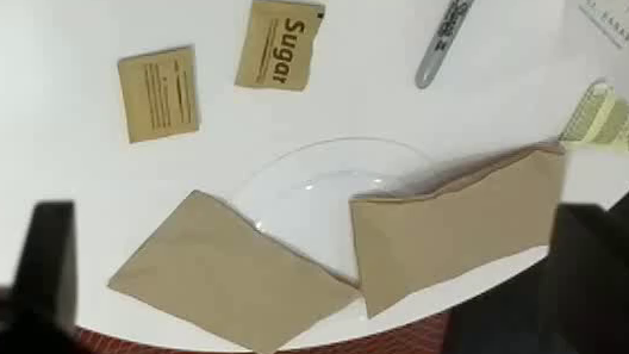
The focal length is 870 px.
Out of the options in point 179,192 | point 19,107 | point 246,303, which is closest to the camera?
point 19,107

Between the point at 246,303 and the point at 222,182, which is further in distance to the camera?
the point at 246,303

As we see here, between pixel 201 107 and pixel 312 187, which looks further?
pixel 312 187

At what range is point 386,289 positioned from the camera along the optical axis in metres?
0.688

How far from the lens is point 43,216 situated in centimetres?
14.3

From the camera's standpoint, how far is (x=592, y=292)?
0.156m

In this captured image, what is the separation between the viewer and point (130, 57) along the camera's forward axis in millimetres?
529

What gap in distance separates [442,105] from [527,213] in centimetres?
12.0

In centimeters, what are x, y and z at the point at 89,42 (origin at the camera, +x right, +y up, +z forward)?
(-13.6, 8.2, 51.6)

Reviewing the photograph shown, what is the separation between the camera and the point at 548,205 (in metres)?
0.691

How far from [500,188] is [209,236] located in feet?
0.691

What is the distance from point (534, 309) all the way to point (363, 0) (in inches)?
62.70

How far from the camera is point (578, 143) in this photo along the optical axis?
0.675 meters

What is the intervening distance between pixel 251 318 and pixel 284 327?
29 millimetres

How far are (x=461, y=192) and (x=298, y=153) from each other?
0.398 ft

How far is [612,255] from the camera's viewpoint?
0.151 metres

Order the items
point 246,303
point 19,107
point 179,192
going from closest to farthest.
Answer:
point 19,107, point 179,192, point 246,303

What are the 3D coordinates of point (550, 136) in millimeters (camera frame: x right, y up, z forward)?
(164, 30, 667)

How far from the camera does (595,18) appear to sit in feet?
1.849

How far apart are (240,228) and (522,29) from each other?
0.233 meters

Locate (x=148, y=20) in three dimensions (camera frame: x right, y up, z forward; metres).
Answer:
(-0.100, 0.095, 0.519)

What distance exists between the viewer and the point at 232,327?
698mm
